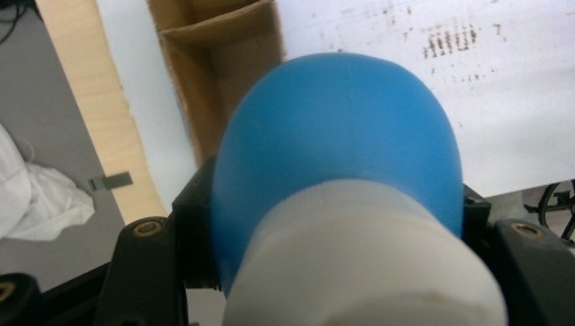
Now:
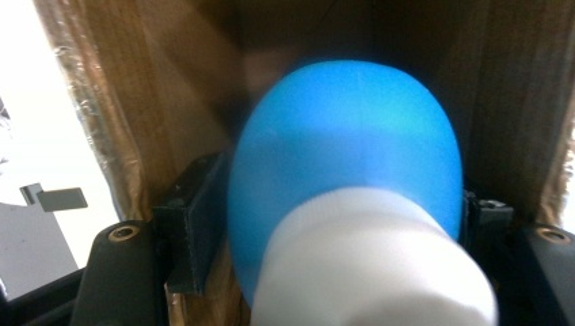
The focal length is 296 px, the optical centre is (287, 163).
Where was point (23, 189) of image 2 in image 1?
[92, 179]
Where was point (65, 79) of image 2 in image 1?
[169, 80]
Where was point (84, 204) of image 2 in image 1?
[131, 182]
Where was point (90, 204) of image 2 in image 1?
[134, 182]
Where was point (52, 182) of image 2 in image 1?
[112, 170]
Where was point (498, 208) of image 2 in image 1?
on the gripper
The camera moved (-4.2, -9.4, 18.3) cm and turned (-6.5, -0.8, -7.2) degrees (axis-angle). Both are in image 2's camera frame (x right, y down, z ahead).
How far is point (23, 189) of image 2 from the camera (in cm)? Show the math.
In image 1: (92, 179)
Lens distortion: small
Corrected for the turn = (92, 179) rotated by (6.5, 0.8, 7.2) degrees = (99, 121)
Shift in x = 99 - 23 = 76 px
Pixels from centre = 99 - 287 = -188 px
Depth = (focal length × move right - pixels from centre × move ahead) / shift = (296 × (-4.2) - (-188) × 18.3) / 76 = (-1243.2 - (-3440.4)) / 76 = 2197.2 / 76 = 28.9 cm
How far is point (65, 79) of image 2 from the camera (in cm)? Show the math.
In image 1: (169, 80)
Lens distortion: small
Corrected for the turn = (169, 80) rotated by (6.5, 0.8, 7.2) degrees = (183, 28)
Shift in x = 183 - 65 = 118 px
Pixels from centre = 183 - 287 = -104 px
Depth = (focal length × move right - pixels from centre × move ahead) / shift = (296 × (-4.2) - (-104) × 18.3) / 118 = (-1243.2 - (-1903.2)) / 118 = 660 / 118 = 5.6 cm
